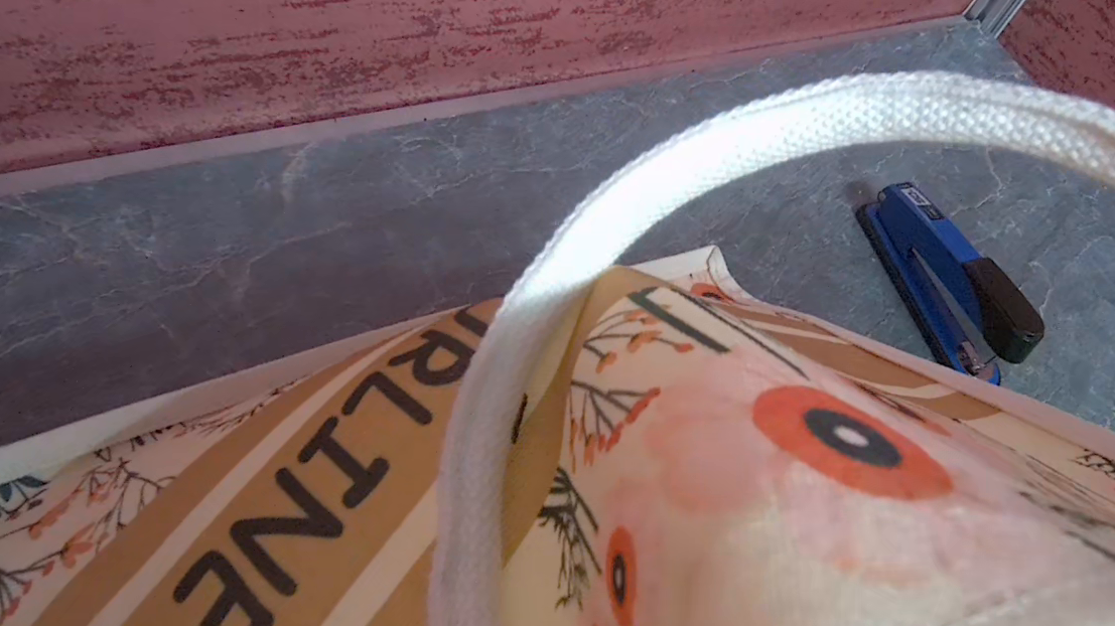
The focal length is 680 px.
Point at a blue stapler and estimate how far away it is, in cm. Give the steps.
Position in the image: (978, 322)
Edges: (876, 199), (1009, 362)
Size in pixels = √((1009 − 876)² + (362 − 199)²) = 210 px
Real size ≈ 14.1 cm
Distance from the camera = focal length × real size / size in pixels = 680 × 14.1 / 210 = 45.7 cm
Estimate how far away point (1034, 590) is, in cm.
7.1
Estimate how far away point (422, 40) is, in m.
0.438
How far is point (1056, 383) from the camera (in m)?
0.493
